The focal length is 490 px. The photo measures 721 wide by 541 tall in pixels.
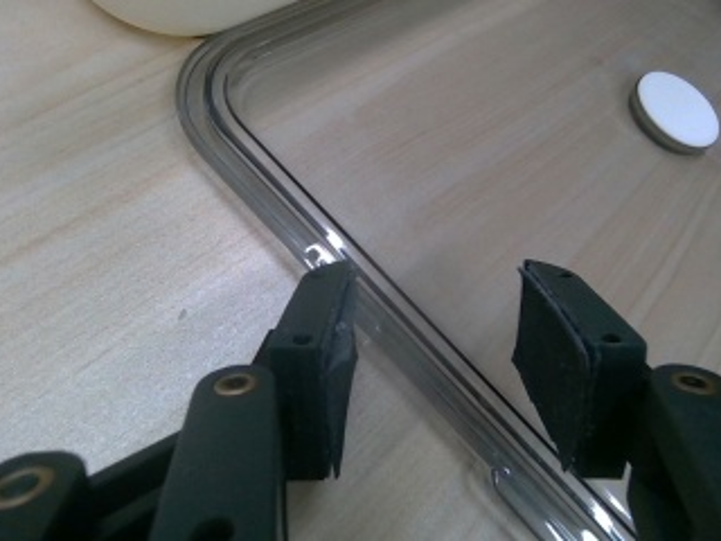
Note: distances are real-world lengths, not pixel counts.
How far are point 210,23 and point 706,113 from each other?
0.18 m

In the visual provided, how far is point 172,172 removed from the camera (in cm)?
11.8

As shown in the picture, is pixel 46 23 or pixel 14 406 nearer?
pixel 14 406

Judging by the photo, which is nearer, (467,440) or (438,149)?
(467,440)

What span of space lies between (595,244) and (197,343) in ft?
0.38

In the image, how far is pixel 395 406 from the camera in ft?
0.35

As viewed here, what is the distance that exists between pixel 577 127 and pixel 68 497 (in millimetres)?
169

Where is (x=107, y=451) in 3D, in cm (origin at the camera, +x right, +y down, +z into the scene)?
(-4.6, 3.3, 9.2)

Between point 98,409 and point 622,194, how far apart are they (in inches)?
6.20

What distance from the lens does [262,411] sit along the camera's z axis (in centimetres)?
6.3

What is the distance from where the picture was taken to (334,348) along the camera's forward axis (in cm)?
7.6

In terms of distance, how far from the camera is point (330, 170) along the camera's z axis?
129 millimetres

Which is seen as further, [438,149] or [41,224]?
[438,149]

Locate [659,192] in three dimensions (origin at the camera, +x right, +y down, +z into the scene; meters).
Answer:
(0.102, -0.027, 0.160)

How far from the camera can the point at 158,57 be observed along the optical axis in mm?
131

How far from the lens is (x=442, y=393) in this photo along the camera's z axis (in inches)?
4.40

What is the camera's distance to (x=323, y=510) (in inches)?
3.78

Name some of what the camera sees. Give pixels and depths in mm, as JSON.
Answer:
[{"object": "white disc", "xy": [679, 109], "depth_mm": 172}]
